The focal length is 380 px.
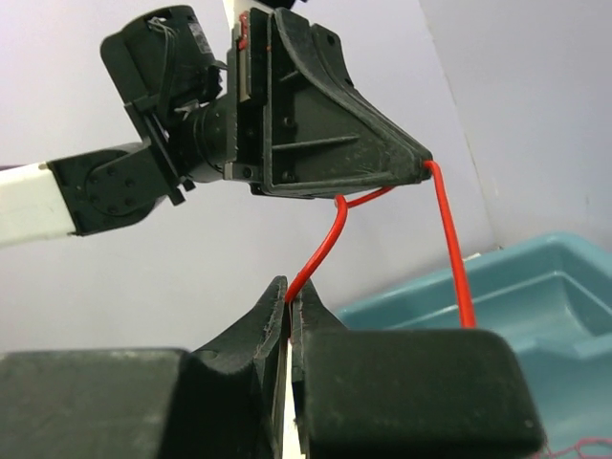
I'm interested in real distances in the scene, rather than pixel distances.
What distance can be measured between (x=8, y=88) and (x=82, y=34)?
0.419 ft

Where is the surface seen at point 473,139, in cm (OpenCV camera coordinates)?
(24.9, -14.0, 56.4)

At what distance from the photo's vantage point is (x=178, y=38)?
0.25 metres

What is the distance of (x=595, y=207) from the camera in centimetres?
38.9

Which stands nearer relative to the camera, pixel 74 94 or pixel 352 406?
pixel 352 406

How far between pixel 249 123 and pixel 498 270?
352 mm

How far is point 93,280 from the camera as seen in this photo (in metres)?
0.60

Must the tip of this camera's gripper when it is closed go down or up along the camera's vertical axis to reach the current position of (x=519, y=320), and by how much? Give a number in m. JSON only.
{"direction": "down", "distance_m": 0.082}

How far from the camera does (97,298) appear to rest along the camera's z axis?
2.000 feet

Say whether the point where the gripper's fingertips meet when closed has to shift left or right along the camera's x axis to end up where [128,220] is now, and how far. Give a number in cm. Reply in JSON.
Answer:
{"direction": "left", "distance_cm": 12.7}

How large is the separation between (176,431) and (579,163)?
46.3 centimetres

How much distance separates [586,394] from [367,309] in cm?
22.3

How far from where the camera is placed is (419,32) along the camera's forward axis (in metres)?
0.53

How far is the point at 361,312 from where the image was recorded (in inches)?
18.24

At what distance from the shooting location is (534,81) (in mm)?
391

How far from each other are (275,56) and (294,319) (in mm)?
161

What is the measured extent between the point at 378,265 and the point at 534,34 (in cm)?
38.2

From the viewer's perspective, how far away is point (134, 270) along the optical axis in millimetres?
600

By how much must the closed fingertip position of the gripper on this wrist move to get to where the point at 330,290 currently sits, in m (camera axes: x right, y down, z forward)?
(0.043, 0.079, 0.493)

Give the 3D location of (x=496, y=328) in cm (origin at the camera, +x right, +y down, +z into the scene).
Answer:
(21.7, 11.1, 43.0)

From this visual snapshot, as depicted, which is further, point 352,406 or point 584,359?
point 584,359

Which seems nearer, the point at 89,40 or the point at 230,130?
the point at 230,130

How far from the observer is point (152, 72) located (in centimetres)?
25.4

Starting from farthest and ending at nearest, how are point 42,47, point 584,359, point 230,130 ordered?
1. point 42,47
2. point 584,359
3. point 230,130

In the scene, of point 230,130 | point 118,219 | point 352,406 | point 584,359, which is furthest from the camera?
point 584,359

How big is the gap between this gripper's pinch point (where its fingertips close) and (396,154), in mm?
72

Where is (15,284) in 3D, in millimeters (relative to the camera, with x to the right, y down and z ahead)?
(-462, 83, 590)
